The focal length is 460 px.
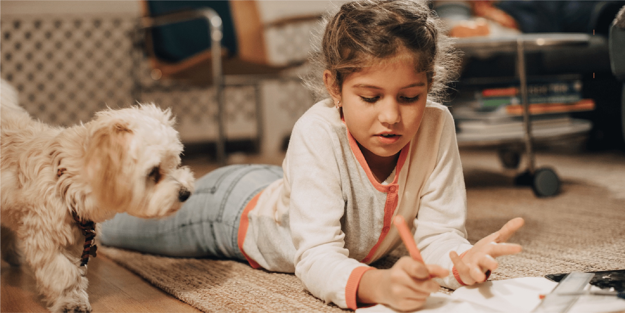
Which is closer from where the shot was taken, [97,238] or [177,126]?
[177,126]

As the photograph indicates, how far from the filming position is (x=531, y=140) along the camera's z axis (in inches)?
56.9

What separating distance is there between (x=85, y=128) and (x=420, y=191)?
1.76 feet

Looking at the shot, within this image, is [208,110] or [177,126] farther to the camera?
[208,110]

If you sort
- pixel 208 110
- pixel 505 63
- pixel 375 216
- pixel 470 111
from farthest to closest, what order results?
pixel 208 110
pixel 505 63
pixel 470 111
pixel 375 216

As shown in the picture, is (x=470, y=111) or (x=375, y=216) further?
(x=470, y=111)

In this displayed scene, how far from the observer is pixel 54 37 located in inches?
103

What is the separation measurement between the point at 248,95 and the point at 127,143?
2.37 metres

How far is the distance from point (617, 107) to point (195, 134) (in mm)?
2291

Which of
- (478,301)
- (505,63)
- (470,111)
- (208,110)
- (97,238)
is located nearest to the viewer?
(478,301)

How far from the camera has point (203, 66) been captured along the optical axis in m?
2.14

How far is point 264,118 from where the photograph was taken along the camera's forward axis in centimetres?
302

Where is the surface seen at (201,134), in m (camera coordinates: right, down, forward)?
(-0.69, -0.14, 2.88)

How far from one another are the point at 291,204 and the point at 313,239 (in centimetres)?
7

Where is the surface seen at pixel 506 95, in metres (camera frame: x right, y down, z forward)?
(0.66, -0.21, 1.57)

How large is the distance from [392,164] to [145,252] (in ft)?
1.99

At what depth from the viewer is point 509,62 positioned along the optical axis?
2.34 metres

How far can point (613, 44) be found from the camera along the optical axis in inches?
39.4

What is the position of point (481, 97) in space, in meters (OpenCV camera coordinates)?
(0.58, -0.20, 1.58)

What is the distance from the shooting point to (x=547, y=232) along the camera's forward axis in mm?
1037

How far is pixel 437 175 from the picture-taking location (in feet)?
2.44

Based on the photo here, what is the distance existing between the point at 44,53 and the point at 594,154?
2.99 meters

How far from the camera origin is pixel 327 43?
725 millimetres
